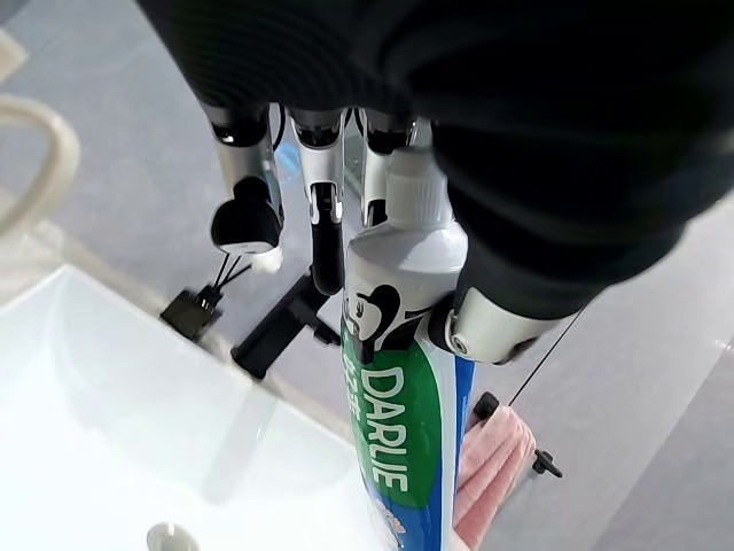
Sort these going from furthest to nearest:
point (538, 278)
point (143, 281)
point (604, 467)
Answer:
point (604, 467) > point (143, 281) > point (538, 278)

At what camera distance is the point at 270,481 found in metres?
0.439

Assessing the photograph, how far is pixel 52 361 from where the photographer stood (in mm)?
299

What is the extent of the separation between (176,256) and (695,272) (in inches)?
47.23

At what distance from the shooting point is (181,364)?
0.379 meters

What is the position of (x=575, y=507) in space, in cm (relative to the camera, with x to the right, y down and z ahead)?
(56.7, 59.8, 101.7)

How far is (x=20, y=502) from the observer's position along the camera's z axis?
9.37 inches

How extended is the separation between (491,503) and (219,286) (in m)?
0.685

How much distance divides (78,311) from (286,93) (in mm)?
356

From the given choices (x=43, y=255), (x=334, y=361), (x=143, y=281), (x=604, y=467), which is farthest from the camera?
(x=604, y=467)

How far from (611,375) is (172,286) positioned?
39.72 inches

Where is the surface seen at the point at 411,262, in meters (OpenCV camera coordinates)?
(0.011, -0.010, 0.103)

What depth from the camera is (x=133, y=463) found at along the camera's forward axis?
34.7 cm

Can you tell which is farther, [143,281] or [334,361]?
[334,361]

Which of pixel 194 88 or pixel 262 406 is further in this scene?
pixel 262 406

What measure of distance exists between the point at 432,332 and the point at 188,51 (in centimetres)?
9.0

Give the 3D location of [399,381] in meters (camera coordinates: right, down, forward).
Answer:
(0.008, 0.028, 0.118)

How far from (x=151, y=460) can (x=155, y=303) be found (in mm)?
180

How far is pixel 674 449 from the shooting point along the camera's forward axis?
984 mm

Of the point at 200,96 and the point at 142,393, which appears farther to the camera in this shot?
the point at 142,393

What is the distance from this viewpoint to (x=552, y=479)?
36.58 inches

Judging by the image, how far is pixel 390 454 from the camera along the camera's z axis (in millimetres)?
134

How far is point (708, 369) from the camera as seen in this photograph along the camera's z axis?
1013 mm
